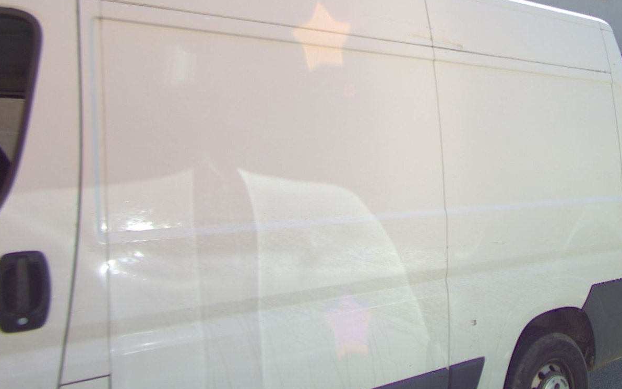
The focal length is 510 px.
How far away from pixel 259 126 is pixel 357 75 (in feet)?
1.68

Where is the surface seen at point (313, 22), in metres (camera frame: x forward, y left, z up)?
(2.08, -0.01, 0.68)

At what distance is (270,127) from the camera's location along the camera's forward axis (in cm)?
197

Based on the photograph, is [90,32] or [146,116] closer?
[90,32]

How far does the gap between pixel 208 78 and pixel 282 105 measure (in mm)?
309

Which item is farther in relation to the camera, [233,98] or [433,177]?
[433,177]

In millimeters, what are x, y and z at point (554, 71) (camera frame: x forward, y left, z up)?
(2752, -1367, 660)

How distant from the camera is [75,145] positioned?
6.43 feet

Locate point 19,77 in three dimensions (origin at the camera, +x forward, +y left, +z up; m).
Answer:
(1.61, 0.87, 0.34)

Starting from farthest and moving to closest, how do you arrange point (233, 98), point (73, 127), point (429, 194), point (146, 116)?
point (146, 116) → point (429, 194) → point (73, 127) → point (233, 98)

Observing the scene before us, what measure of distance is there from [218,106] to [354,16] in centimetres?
75

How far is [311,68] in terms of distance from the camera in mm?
2089

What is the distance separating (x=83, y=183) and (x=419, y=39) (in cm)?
153

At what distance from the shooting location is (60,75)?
2.13m

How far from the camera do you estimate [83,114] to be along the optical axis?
2.13 meters

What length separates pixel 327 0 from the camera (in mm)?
2121

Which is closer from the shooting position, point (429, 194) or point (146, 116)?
point (429, 194)

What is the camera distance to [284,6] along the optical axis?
6.61 ft

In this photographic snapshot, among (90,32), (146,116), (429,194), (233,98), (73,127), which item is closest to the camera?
(90,32)

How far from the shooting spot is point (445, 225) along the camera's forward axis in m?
2.32

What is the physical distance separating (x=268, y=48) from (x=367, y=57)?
1.44 feet

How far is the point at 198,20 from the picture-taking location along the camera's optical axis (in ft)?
6.08

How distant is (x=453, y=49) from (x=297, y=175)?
103 cm
